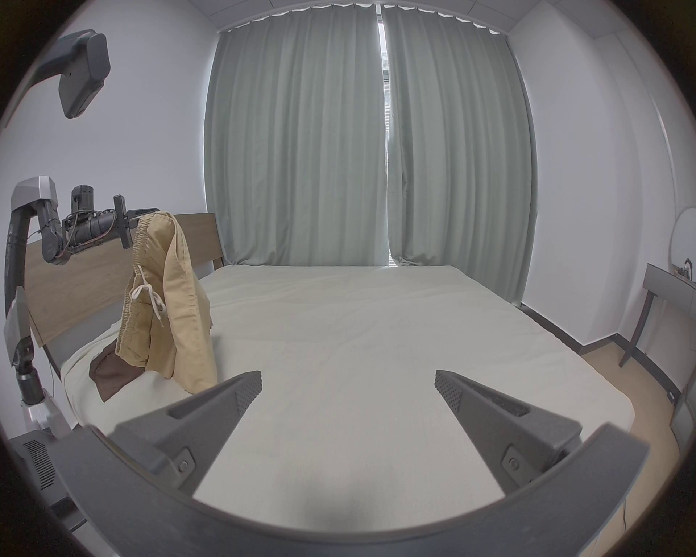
<question>Camera distance of pixel x=297, y=284?
Options: 1064 mm | 2649 mm | 1679 mm</question>
<answer>1064 mm</answer>
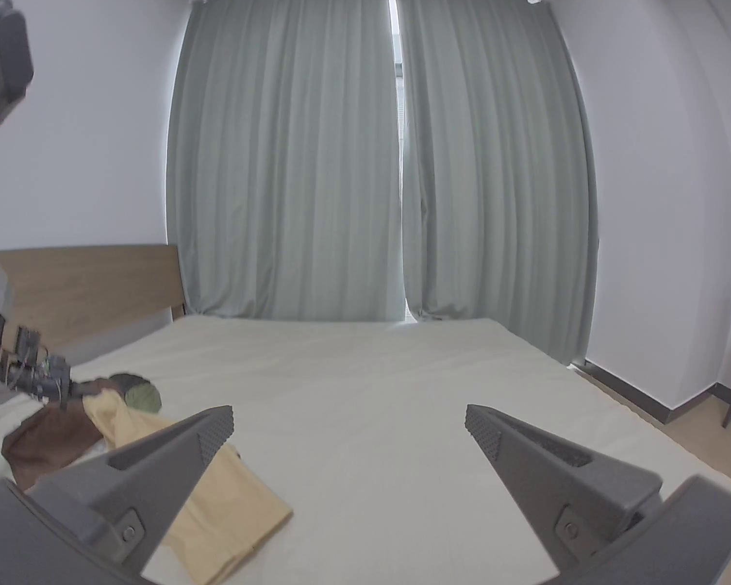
<question>Camera distance of pixel x=430, y=449?
Options: 494 mm | 961 mm</question>
<answer>494 mm</answer>
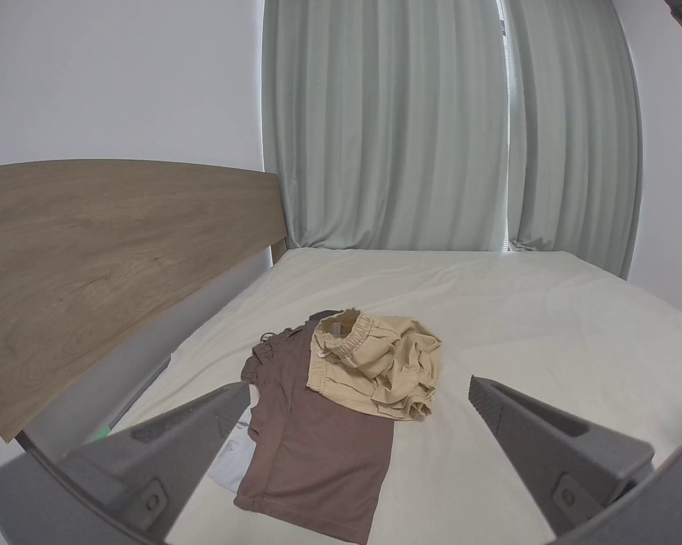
<question>Camera distance of pixel x=393, y=225?
Options: 2966 mm | 2052 mm | 4286 mm | 1420 mm</question>
<answer>1420 mm</answer>
